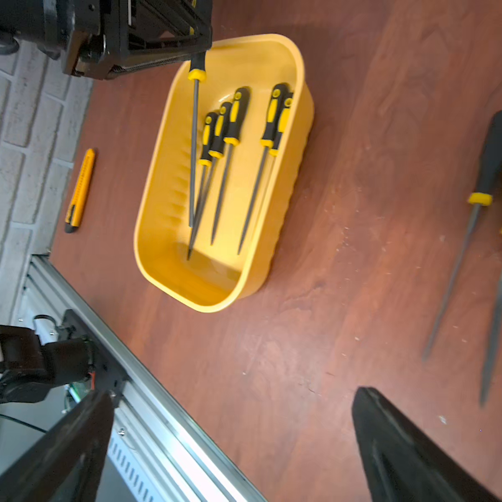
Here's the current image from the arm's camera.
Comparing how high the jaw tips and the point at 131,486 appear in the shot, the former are higher.
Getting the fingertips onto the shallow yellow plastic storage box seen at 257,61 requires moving 20 millimetres to the right, 117 millimetres up and 267 millimetres forward.
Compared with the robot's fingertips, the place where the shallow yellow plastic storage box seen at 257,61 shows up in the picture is higher.
